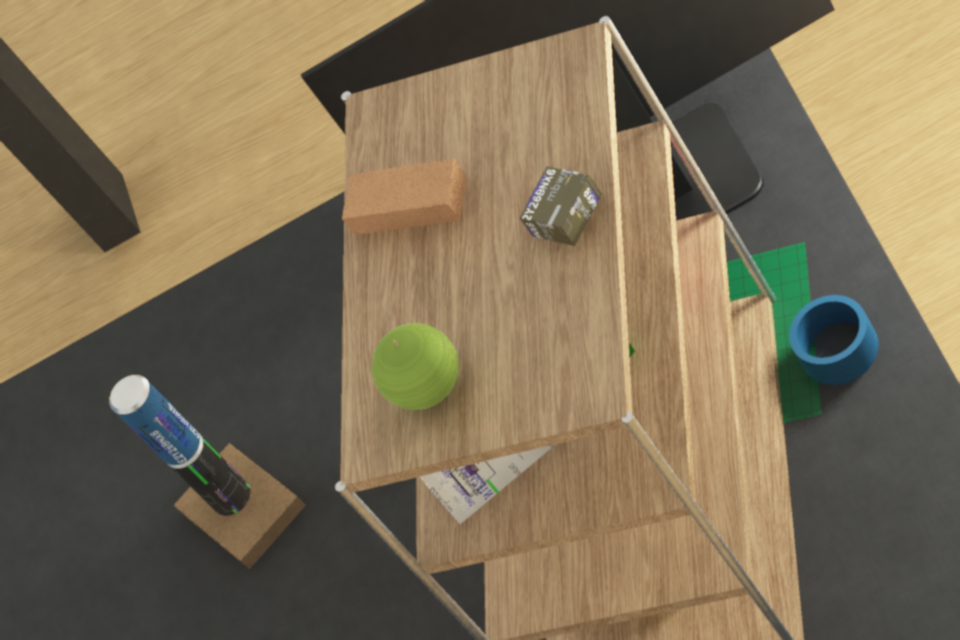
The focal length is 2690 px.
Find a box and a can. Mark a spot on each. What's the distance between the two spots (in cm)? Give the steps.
Box: pixel (252, 519), depth ~ 331.7 cm
Can: pixel (215, 480), depth ~ 327.0 cm
Difference across the image ~ 6.5 cm
Depth difference = 331.7 - 327.0 = 4.7 cm
Distance = sqrt(difference across the image**2 + depth difference**2) = sqrt(6.5**2 + 4.7**2) = 8.0 cm
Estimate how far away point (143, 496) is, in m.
3.441
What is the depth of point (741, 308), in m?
3.197
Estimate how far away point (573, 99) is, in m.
2.744
